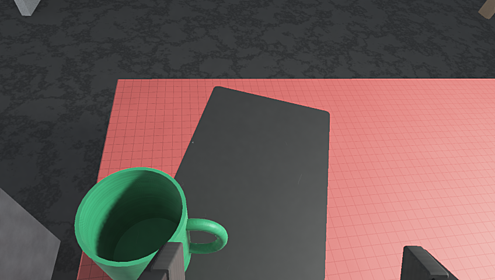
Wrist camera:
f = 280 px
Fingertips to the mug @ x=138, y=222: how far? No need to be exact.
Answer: 27 cm
